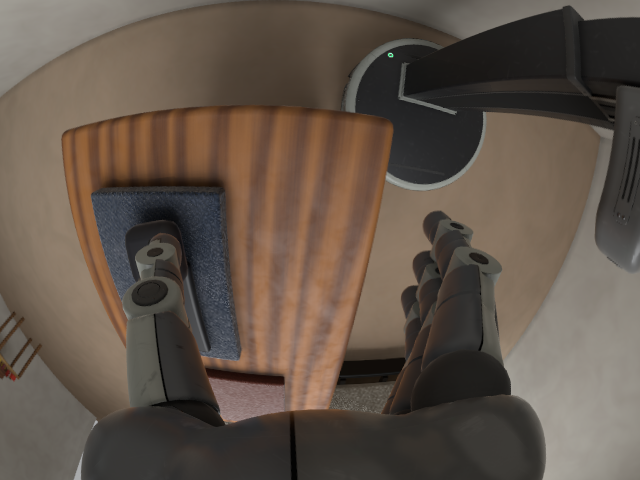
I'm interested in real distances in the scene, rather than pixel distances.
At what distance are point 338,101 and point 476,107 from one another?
23.33 inches

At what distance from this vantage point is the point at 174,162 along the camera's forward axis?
294 millimetres

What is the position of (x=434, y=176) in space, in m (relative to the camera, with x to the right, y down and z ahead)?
(0.441, -0.245, 0.860)

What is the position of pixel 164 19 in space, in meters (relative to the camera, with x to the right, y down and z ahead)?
(-0.746, -1.057, 0.670)

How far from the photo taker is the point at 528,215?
4.124 ft

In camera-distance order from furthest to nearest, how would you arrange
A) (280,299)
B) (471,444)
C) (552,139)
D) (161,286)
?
(552,139) → (280,299) → (161,286) → (471,444)

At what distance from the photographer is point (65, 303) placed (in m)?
1.385

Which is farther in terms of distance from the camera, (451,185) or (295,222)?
(451,185)

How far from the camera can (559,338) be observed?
4.587ft

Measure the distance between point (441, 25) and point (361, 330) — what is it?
5.968 feet

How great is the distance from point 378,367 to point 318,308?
4.429ft

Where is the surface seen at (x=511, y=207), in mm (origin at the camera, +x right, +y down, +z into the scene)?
(1210, -205, 1224)

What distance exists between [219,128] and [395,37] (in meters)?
1.047

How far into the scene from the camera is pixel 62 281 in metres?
1.277

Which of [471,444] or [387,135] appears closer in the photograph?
[471,444]

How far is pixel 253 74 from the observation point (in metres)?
0.872

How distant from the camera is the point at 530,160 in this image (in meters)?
1.086

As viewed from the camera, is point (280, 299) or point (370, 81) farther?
point (370, 81)

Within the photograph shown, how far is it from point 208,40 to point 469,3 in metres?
1.083

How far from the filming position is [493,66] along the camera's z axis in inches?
11.28

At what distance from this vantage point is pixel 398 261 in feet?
4.381

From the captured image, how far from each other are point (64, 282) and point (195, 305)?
2.229 m

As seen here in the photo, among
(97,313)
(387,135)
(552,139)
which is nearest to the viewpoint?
(387,135)
